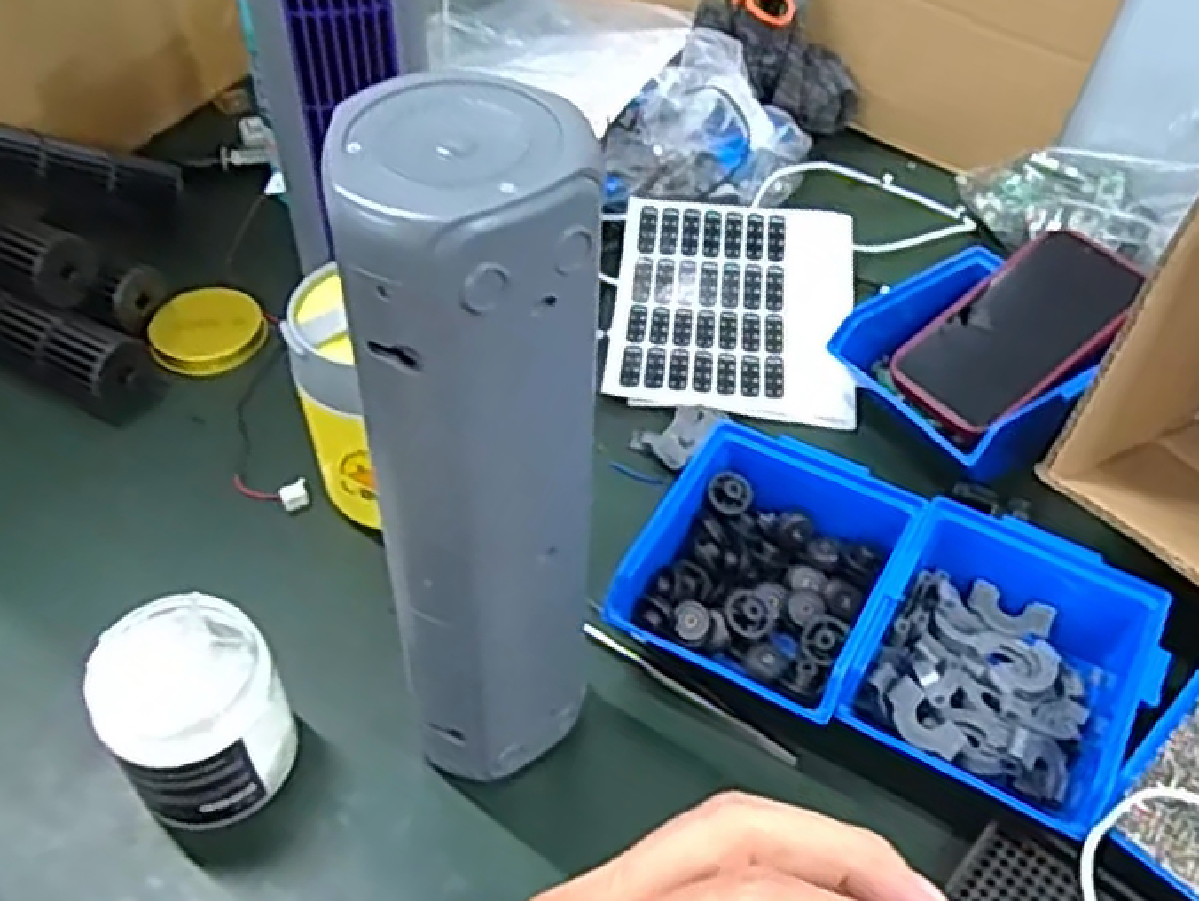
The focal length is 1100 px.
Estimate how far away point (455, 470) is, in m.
0.381
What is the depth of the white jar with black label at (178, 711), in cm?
48.8
